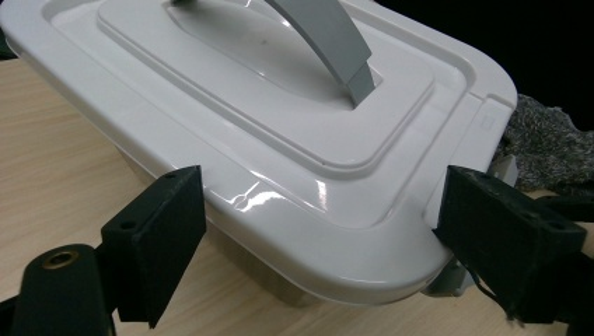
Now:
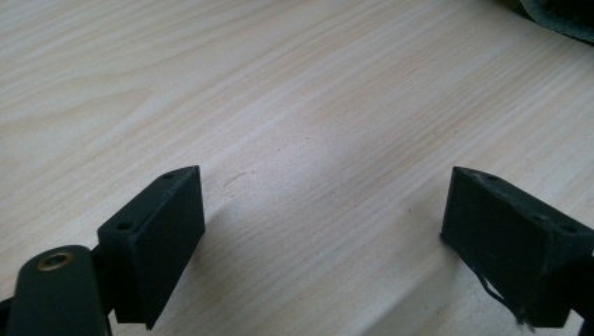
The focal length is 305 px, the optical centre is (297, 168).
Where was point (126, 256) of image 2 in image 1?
on the gripper
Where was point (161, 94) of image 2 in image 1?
out of view
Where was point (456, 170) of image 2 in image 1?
on the gripper
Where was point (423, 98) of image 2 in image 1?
out of view
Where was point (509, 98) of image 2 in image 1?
out of view
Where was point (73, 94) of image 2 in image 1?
out of view
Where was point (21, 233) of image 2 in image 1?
out of view
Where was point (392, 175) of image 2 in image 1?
out of view
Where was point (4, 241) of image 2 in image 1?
out of view
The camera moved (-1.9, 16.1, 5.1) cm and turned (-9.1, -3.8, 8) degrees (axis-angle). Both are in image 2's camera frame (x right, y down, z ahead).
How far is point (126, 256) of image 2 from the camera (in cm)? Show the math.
In image 1: it moves with the camera, so can't triangulate
Depth ≈ 5.9 cm
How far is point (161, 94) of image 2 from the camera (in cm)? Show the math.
In image 1: out of view, so can't triangulate
Depth ≈ 13.2 cm
